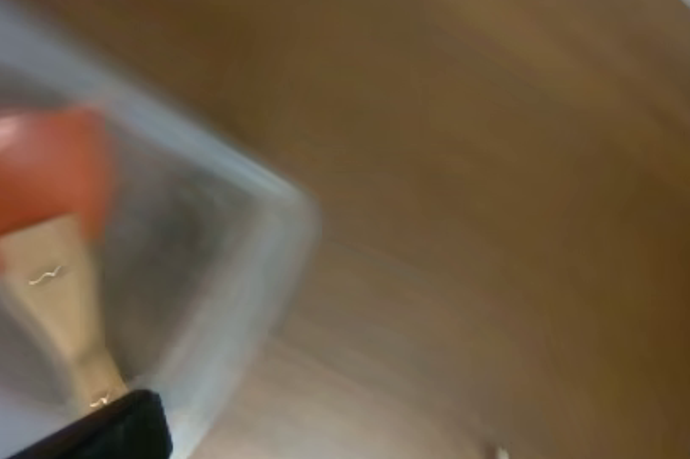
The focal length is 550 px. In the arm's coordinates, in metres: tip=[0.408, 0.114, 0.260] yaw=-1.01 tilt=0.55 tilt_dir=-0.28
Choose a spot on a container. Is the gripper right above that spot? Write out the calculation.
Container: at (202, 253)
Where the gripper would land: (245, 244)
Offset right in the image ≈ -0.025 m
Offset up in the image ≈ -0.004 m
Image right, in the arm's axes = (cos(yaw), sin(yaw)) = (cos(-1.01), sin(-1.01)) = (0.532, -0.847)
Image up, in the arm's axes = (-sin(yaw), cos(yaw)) = (0.847, 0.532)
Move = offset right × image right + offset up × image up = -0.025 × (0.532, -0.847) + (-0.004) × (0.847, 0.532) = (-0.017, 0.019) m
Target = tip + move = (0.408, 0.114) + (-0.017, 0.019) = (0.391, 0.133) m
Length of the move = √((-0.017)² + 0.019²) = 0.025 m
Lined up (within 0.02 m)? 0.025 ≥ 0.02, so no
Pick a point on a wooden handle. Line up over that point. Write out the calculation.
Wooden handle: at (48, 276)
Where the gripper would land: (245, 244)
Offset right in the image ≈ -0.101 m
Offset up in the image ≈ -0.010 m
Image right, in the arm's axes = (cos(yaw), sin(yaw)) = (cos(-1.01), sin(-1.01)) = (0.532, -0.847)
Image up, in the arm's axes = (-sin(yaw), cos(yaw)) = (0.847, 0.532)
Move = offset right × image right + offset up × image up = -0.101 × (0.532, -0.847) + (-0.010) × (0.847, 0.532) = (-0.062, 0.080) m
Target = tip + move = (0.408, 0.114) + (-0.062, 0.080) = (0.346, 0.194) m
Length of the move = √((-0.062)² + 0.080²) = 0.101 m
Already lined up (within 0.02 m)? 0.101 ≥ 0.02, so no
